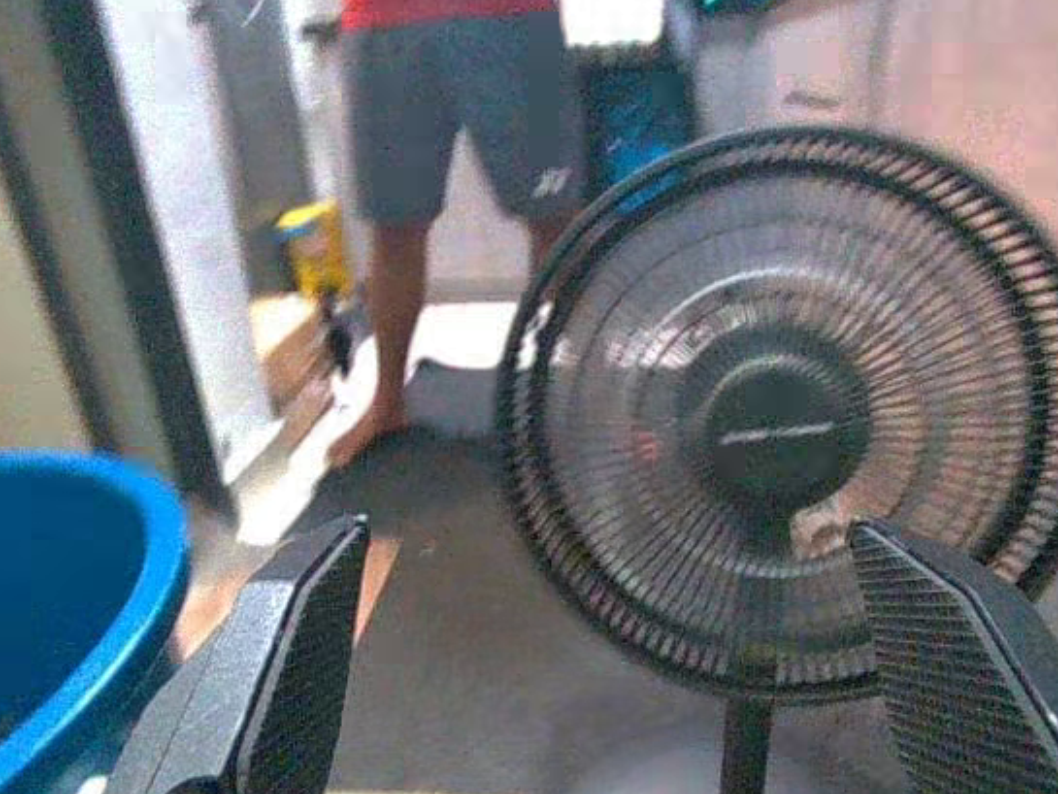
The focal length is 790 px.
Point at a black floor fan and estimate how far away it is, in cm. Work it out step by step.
Position in the image: (820, 334)
Edges: (585, 616), (1016, 209)
Span in the image = √((1016 - 585)² + (616 - 209)²) = 593 px
Actual span ≈ 31.4 cm
Depth = focal length × actual span / span in the image = 790 × 31.4 / 593 = 41.8 cm
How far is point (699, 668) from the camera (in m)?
0.460
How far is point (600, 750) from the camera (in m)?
0.851
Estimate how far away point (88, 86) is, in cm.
99.6
